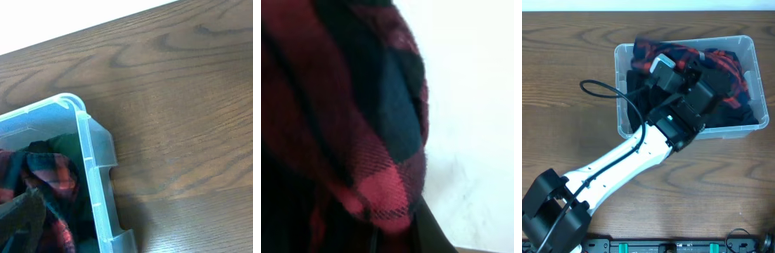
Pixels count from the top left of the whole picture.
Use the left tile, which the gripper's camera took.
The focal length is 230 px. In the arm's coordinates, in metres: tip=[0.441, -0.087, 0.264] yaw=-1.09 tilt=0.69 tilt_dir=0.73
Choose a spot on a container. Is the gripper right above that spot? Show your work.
Container: pixel (100, 189)
Where the gripper would land: (191, 189)
Gap right in the picture ≈ -0.098 m
Gap up in the picture ≈ 0.000 m
Picture right, in the arm's axes = (cos(yaw), sin(yaw)) = (cos(-1.09), sin(-1.09)) = (0.462, -0.887)
Picture up, in the arm's axes = (-sin(yaw), cos(yaw)) = (0.887, 0.462)
Move = gap right * picture right + gap up * picture up = -0.098 * (0.462, -0.887) + 0.000 * (0.887, 0.462) = (-0.045, 0.087) m
Goal = tip + move = (0.441, -0.087) + (-0.045, 0.087) = (0.396, 0.000) m
Length of the move = sqrt((-0.045)^2 + 0.087^2) = 0.098 m
Lined up (within 0.02 m)? 0.098 >= 0.02, so no
